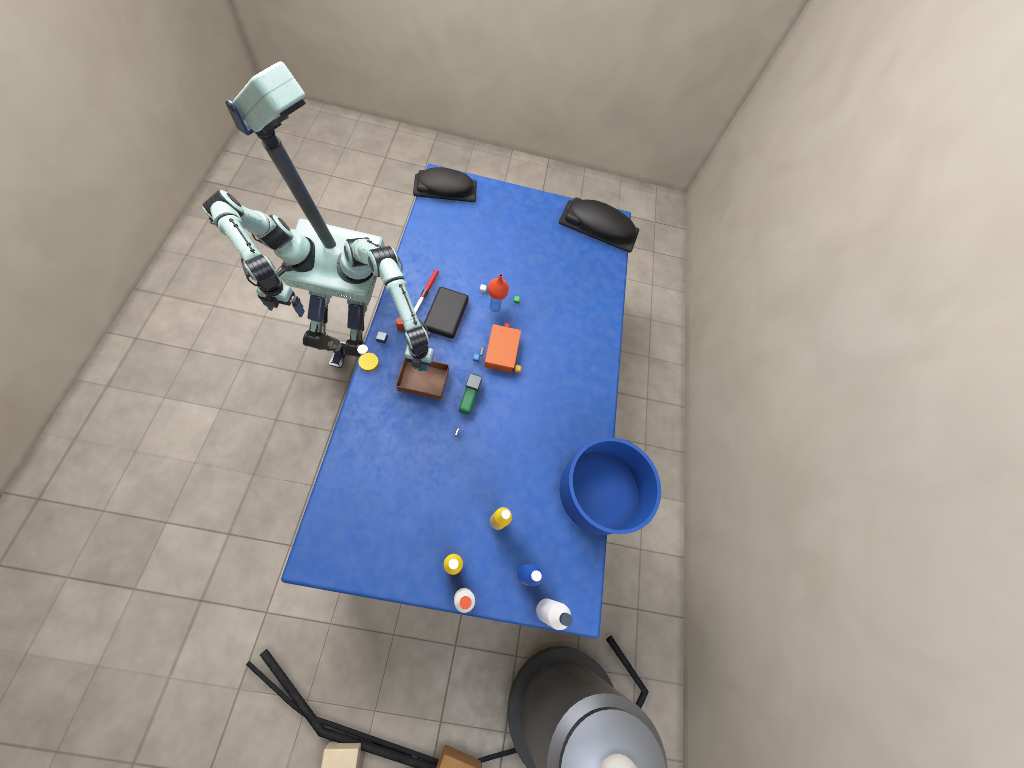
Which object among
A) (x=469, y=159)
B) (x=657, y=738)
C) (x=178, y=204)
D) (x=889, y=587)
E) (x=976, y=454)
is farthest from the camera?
(x=469, y=159)

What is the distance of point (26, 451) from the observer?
2.12 m

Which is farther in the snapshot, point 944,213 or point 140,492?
point 140,492

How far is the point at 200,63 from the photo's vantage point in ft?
8.74

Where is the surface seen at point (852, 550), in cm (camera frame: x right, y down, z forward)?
(110.0, 53.8, 138.8)

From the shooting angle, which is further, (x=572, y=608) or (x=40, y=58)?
(x=40, y=58)

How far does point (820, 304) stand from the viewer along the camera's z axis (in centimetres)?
175.7

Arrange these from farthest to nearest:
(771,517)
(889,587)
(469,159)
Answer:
(469,159)
(771,517)
(889,587)

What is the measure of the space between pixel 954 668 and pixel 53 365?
11.986ft

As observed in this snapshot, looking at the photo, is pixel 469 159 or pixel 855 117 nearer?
pixel 855 117

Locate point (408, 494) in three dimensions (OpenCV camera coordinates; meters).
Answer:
(-0.379, 0.405, 1.575)

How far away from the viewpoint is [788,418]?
180.1 centimetres

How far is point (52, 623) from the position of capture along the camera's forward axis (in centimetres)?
189.0

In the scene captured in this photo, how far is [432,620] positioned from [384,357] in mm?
1309

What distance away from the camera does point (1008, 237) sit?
1136 millimetres

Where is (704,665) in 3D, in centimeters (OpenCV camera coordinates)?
(89.8, 131.3, 200.4)

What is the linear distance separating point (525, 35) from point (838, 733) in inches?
143.13

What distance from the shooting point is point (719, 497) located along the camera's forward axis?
216.6cm

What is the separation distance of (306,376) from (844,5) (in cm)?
326.9

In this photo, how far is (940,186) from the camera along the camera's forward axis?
1.35m

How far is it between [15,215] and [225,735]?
2412mm

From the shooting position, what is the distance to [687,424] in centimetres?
265.6

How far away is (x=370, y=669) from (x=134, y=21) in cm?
342.8
